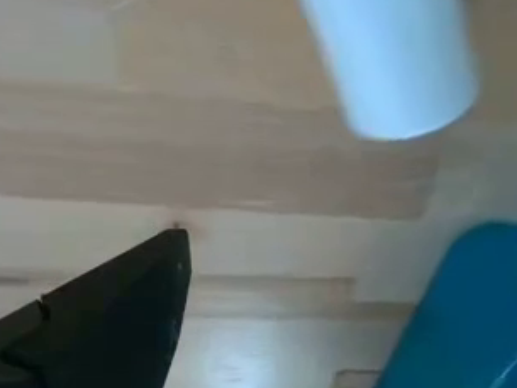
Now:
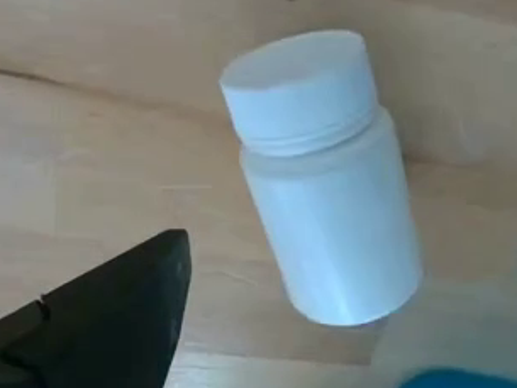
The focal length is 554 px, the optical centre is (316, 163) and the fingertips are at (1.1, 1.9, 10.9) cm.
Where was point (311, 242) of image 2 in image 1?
[363, 45]
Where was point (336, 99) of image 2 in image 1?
out of view
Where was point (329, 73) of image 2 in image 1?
out of view
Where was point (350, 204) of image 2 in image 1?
[399, 1]
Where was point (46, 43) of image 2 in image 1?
out of view
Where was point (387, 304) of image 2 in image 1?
[440, 115]
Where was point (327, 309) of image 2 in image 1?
[382, 119]
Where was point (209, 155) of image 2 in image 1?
out of view
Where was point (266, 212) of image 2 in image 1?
[319, 16]
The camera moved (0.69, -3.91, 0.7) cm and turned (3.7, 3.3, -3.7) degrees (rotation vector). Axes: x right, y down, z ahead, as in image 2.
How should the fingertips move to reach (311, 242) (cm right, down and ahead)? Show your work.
In image 1: (363, 45)
Lens distortion: small
With the camera's turn undone = (363, 45) rotated by (-3.7, -3.3, 3.7) degrees = (337, 84)
Shift in y = 84 - 242 = -158 px
Pixels from centre = 84 - 163 = -79 px
Depth = (focal length * move down - pixels from centre * move ahead) / shift = (554 * (-3.91) - (-79) * 0.7) / (-158) = (-2166.14 - (-55.3)) / (-158) = -2110.84 / (-158) = 13.4 cm
Right of the camera = (x - centre x) * depth / focal length = (311 - 316) * 13.4 / 554 = -0.1 cm
Down from the camera = (y - centre y) * depth / focal length = (242 - 163) * 13.4 / 554 = 1.9 cm
Offset = (right, down, depth) - fingertips = (-0.1, 1.9, 13.4) - (1.1, 1.9, 10.9) = (-1.2, 0.0, 2.5) cm
Would the fingertips close on that exact spot? no
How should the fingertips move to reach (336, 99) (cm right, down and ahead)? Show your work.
In image 1: out of view, so can't triangulate
Depth by eye ≈ 12.0 cm
Right of the camera = (x - centre x) * depth / focal length = (336 - 316) * 12.0 / 554 = 0.4 cm
Down from the camera = (y - centre y) * depth / focal length = (99 - 163) * 12.0 / 554 = -1.4 cm
Offset = (right, down, depth) - fingertips = (0.4, -1.4, 12.0) - (1.1, 1.9, 10.9) = (-0.7, -3.3, 1.1) cm
Would the fingertips close on that exact spot? no
